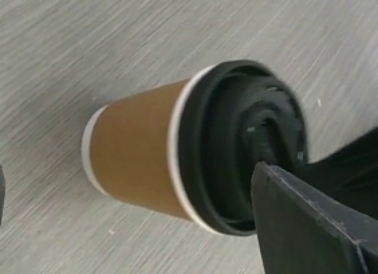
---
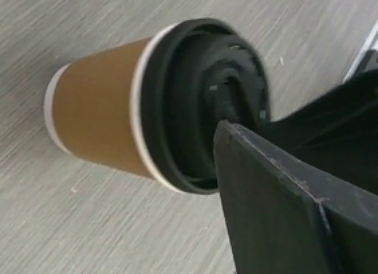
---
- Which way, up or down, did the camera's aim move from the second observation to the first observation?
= up
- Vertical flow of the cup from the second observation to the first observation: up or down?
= down
